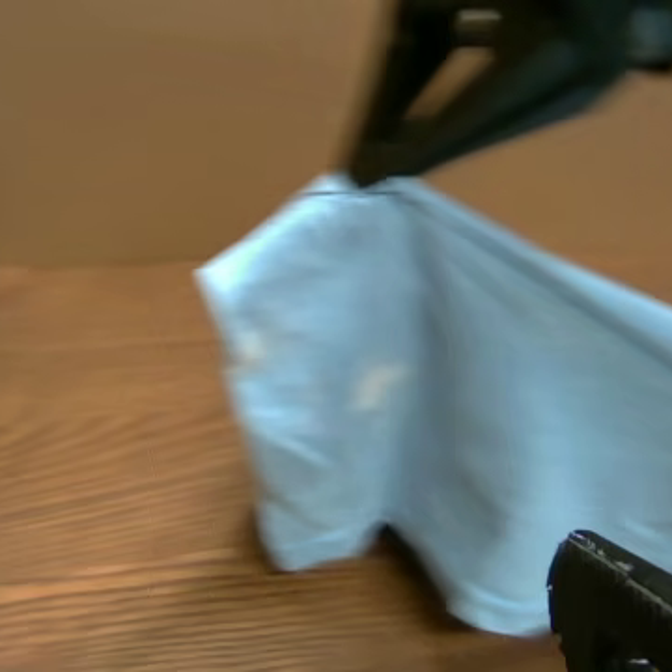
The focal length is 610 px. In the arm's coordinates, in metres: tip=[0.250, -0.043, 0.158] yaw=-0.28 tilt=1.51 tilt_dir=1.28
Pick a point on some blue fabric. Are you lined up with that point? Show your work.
Blue fabric: pixel (488, 404)
Spot straight below the gripper: below the picture
Offset right in the picture ≈ 0.082 m
Offset up in the picture ≈ 0.108 m
Picture right, in the arm's axes = (cos(yaw), sin(yaw)) = (cos(-0.28), sin(-0.28)) = (0.961, -0.276)
Picture up, in the arm's axes = (-sin(yaw), cos(yaw)) = (0.276, 0.961)
Move = offset right · picture right + offset up · picture up = 0.082 · (0.961, -0.276) + 0.108 · (0.276, 0.961) = (0.109, 0.081) m
New position = tip + move = (0.250, -0.043) + (0.109, 0.081) = (0.359, 0.038) m
Length of the move = √(0.109² + 0.081²) = 0.136 m
Lined up (within 0.02 m)? 0.136 ≥ 0.02, so no
